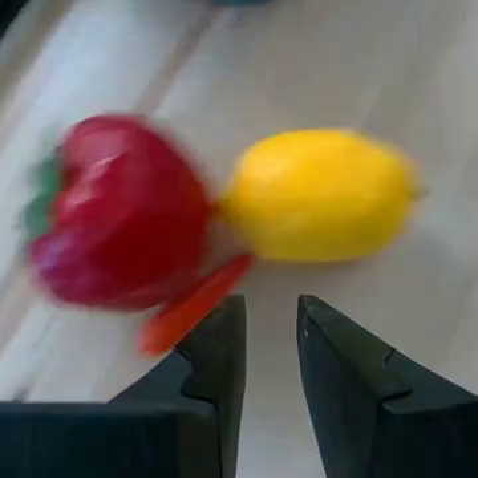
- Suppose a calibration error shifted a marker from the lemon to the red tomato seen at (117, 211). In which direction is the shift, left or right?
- Left.
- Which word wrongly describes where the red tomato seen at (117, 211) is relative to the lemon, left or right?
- Right.
